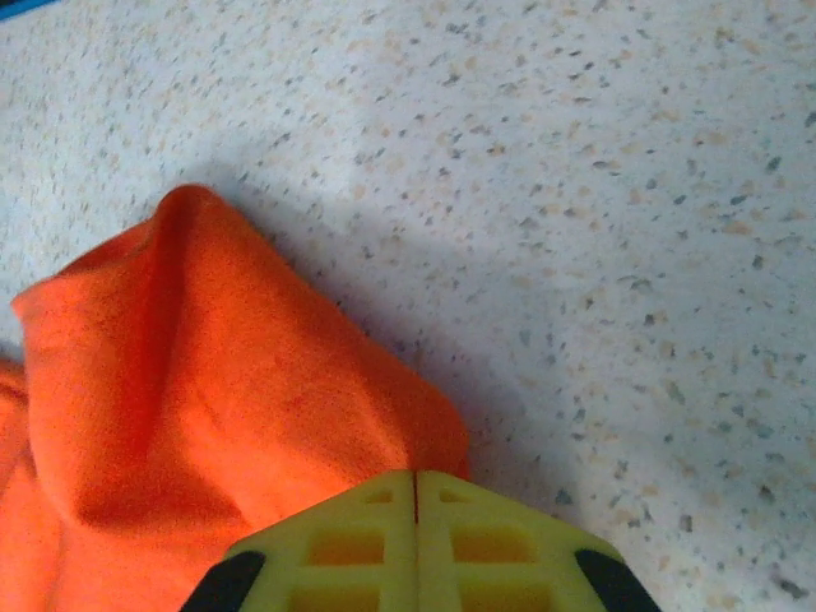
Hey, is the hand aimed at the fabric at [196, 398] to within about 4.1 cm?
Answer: No
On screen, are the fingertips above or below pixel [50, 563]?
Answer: Above
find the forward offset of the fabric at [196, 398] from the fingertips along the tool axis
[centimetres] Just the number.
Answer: 4.5
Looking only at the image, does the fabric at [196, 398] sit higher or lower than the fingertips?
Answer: Higher
